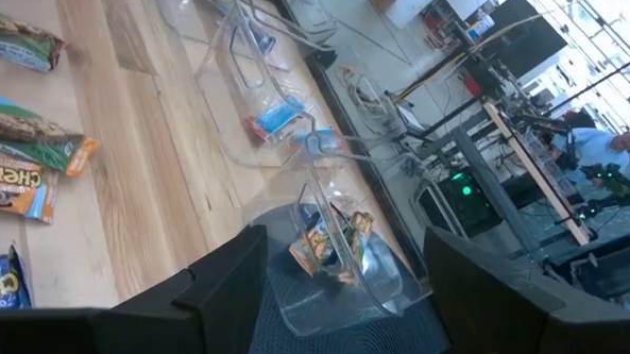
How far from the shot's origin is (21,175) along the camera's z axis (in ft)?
0.714

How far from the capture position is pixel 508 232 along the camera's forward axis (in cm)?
285.2

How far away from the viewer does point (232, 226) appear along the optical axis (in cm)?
33.3

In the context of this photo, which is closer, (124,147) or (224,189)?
(124,147)

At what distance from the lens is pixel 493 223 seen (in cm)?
266.9

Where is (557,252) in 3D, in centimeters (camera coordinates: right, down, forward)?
(191.0, 59.5, 269.0)

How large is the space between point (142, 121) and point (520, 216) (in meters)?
3.026

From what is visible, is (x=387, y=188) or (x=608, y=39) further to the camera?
(x=608, y=39)

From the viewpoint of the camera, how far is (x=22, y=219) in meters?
0.219

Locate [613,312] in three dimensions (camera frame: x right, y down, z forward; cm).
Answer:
(4.9, 2.2, 5.6)

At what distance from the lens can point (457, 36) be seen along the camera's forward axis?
3108mm

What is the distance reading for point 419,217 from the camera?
517 millimetres

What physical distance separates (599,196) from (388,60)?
2514mm

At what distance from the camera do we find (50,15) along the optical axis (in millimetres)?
319

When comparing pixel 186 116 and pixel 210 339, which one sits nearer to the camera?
pixel 210 339

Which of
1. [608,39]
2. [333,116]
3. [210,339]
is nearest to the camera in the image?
[210,339]

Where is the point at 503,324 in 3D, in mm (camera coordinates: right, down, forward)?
(37, 29, 68)

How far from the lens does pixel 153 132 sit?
1.078 feet

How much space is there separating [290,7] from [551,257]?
11.605 ft

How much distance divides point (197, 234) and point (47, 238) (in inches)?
4.22

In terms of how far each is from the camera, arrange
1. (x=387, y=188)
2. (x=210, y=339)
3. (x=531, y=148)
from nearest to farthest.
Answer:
1. (x=210, y=339)
2. (x=387, y=188)
3. (x=531, y=148)

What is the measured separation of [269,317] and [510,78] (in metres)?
3.284

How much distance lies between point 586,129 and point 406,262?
3.661m
